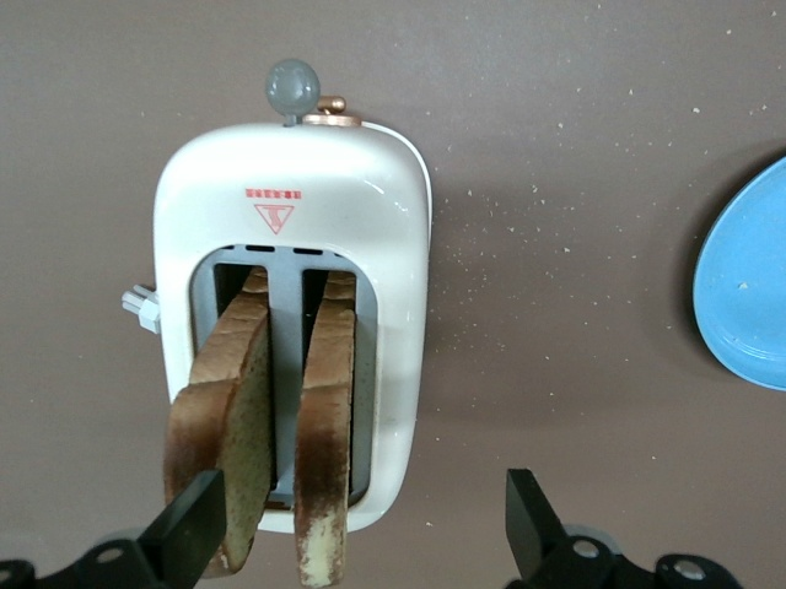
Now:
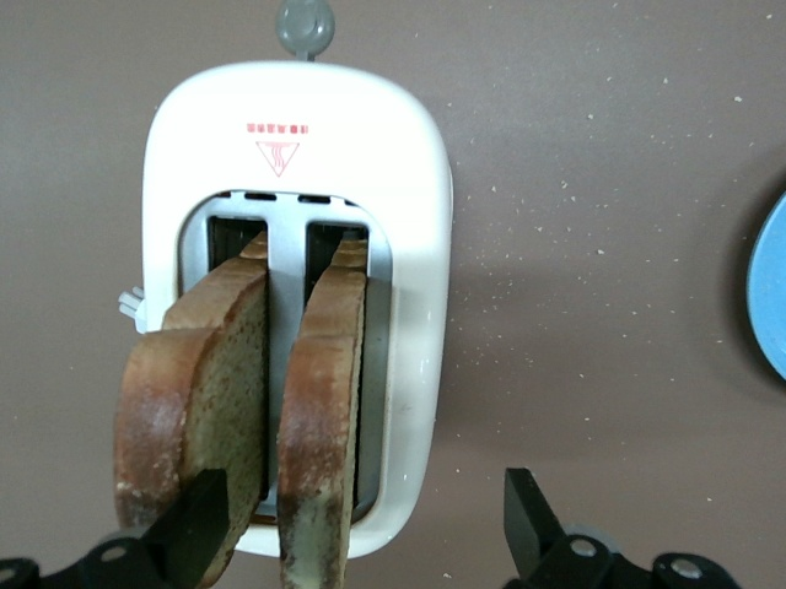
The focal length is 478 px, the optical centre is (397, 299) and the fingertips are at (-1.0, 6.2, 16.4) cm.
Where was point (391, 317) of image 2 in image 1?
[377, 347]
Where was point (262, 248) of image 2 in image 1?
[261, 281]
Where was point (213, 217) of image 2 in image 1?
[218, 264]
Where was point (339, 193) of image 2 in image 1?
[330, 247]
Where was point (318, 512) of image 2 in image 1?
[326, 529]
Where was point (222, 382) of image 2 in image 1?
[241, 418]
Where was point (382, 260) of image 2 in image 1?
[368, 301]
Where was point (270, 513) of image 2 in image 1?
[280, 500]
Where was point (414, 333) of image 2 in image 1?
[397, 359]
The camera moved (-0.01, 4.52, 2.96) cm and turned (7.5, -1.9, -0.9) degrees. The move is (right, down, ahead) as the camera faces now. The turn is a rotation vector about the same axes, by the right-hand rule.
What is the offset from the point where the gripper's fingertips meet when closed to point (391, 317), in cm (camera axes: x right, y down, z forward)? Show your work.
Match in image 1: (377, 347)
Lens distortion: small
Corrected for the turn = (377, 347) rotated by (-7.5, 1.9, 0.9) degrees = (391, 411)
Parallax in y = 411 - 317 = 94 px
Pixels from centre = 411 - 299 = 112 px
Depth = (focal length · move down - pixels from centre · move ahead) / parallax = (478 · 4.52 - 112 · 2.96) / 94 = (2160.56 - 331.52) / 94 = 1829.04 / 94 = 19.5 cm
Right of the camera = (x - centre x) · depth / focal length = (391 - 397) · 19.5 / 478 = -0.2 cm
Down from the camera = (y - centre y) · depth / focal length = (317 - 299) · 19.5 / 478 = 0.7 cm
Offset = (right, down, depth) - fingertips = (-0.2, 0.7, 19.5) - (-1.0, 6.2, 16.4) = (0.8, -5.5, 3.1) cm
If I closed now, would that point be between the fingertips? no
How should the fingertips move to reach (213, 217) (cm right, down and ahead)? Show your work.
Match in image 1: (218, 264)
Lens distortion: small
Corrected for the turn = (218, 264) rotated by (-7.5, 1.9, 0.9) degrees = (236, 324)
Parallax in y = 324 - 217 = 107 px
Pixels from centre = 324 - 299 = 25 px
Depth = (focal length · move down - pixels from centre · move ahead) / parallax = (478 · 4.52 - 25 · 2.96) / 107 = (2160.56 - 74) / 107 = 2086.56 / 107 = 19.5 cm
Right of the camera = (x - centre x) · depth / focal length = (213 - 397) · 19.5 / 478 = -7.5 cm
Down from the camera = (y - centre y) · depth / focal length = (217 - 299) · 19.5 / 478 = -3.3 cm
Offset = (right, down, depth) - fingertips = (-7.5, -3.3, 19.5) - (-1.0, 6.2, 16.4) = (-6.5, -9.5, 3.1) cm
If I closed now, would that point be between the fingertips? no
